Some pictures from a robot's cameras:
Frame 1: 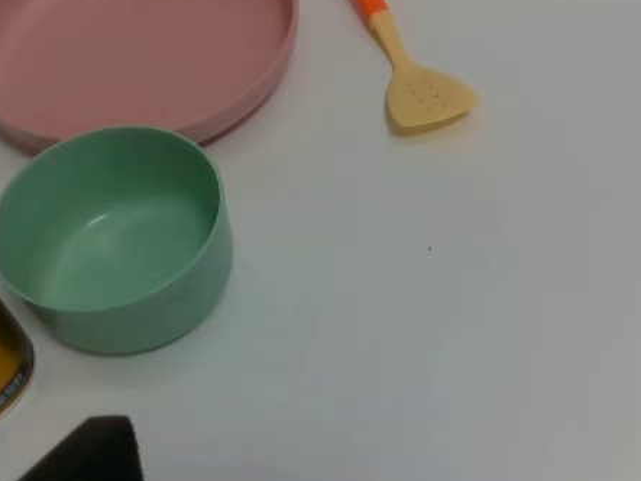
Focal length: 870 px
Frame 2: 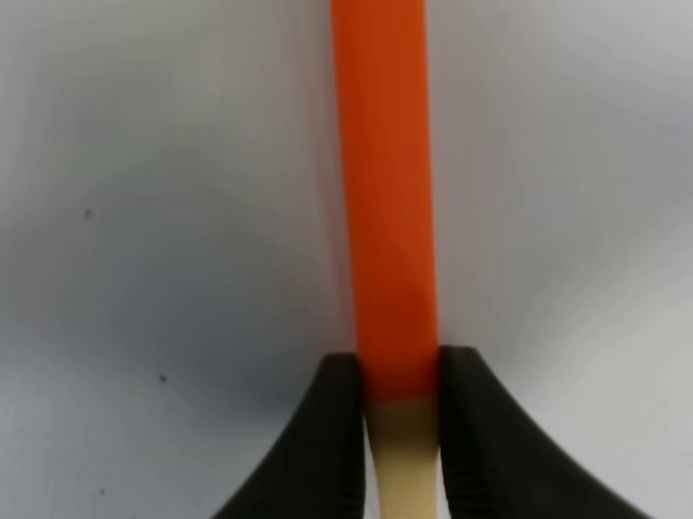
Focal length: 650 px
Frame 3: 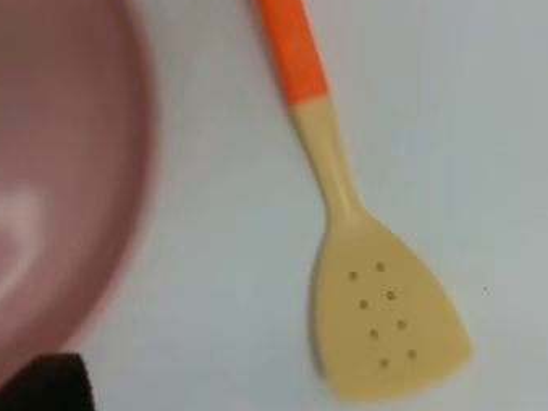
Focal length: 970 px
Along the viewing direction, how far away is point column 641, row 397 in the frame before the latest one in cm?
12.9 cm
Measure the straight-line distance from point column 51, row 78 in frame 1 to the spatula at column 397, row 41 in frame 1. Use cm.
22.2 cm
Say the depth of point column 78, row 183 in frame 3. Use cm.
31.8 cm
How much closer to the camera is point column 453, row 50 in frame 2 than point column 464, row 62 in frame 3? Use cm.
22.9 cm
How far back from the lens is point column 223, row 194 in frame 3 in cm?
33.0 cm
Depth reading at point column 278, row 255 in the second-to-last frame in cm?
11.8 cm
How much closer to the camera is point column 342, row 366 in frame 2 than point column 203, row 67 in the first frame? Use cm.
45.4 cm
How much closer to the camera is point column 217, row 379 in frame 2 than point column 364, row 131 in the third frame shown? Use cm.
21.6 cm
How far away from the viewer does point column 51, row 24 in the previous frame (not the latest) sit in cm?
10.8 cm
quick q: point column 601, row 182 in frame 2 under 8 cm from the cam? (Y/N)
N
